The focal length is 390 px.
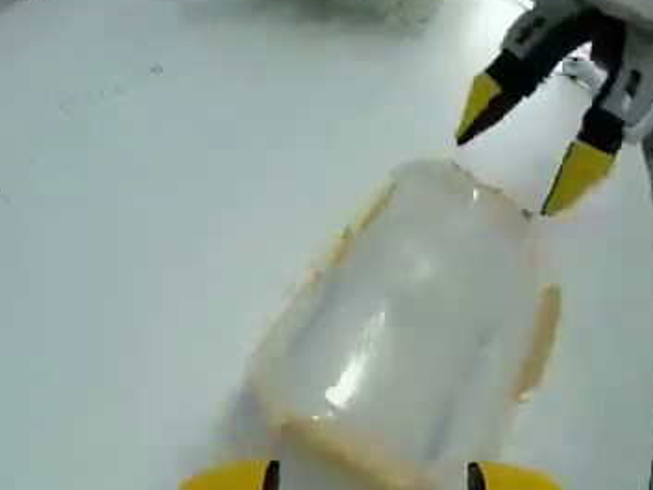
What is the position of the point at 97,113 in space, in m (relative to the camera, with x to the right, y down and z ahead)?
(-0.223, -0.129, 0.316)

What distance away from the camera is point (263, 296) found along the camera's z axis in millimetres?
240

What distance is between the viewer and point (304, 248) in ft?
0.876

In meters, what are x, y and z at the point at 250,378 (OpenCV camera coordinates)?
(-0.044, 0.073, 0.207)

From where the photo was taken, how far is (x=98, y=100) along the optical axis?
0.327 metres

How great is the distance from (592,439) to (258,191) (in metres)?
0.317

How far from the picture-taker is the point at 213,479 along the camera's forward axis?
8.7 cm

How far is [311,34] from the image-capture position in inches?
18.86

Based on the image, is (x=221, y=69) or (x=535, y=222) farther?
(x=221, y=69)

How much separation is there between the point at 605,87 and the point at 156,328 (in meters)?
0.288

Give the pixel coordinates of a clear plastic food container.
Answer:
(413,324)

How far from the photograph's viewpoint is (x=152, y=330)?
0.212m

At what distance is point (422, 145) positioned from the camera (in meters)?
0.369

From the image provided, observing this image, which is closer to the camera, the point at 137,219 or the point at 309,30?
the point at 137,219

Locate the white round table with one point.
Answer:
(32, 232)

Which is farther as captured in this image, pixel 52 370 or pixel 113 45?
pixel 113 45

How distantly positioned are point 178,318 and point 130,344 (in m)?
0.034

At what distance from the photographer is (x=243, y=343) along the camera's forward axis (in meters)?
0.219

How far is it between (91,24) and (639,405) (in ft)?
2.651
